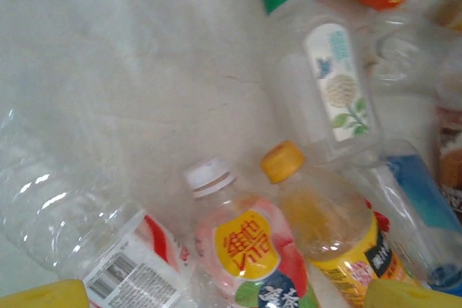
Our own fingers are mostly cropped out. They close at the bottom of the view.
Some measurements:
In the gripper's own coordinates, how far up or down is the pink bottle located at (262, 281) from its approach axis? 6.4 cm down
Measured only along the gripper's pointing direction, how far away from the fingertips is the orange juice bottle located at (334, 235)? approximately 10.4 cm
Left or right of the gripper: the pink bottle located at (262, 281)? right
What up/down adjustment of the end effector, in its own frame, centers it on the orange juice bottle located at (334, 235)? 5.3 cm down
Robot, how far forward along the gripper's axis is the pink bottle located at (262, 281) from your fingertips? approximately 7.2 cm
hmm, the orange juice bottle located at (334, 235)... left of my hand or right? right
